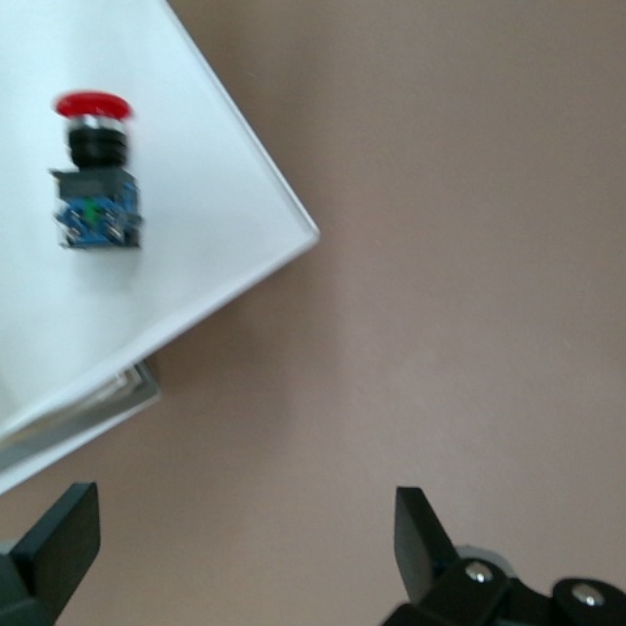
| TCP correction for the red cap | 9.2 centimetres left and 15.5 centimetres up |
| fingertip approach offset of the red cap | 11.0 centimetres |
